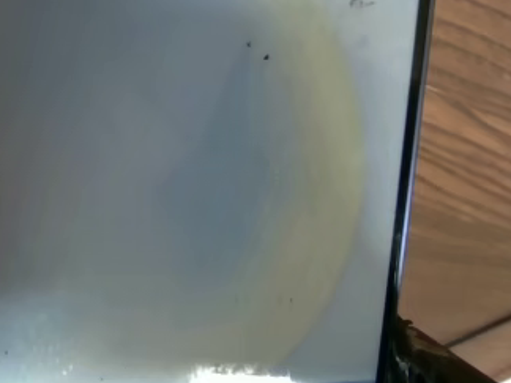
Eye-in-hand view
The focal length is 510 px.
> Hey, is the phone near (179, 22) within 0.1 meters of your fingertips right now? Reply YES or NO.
YES
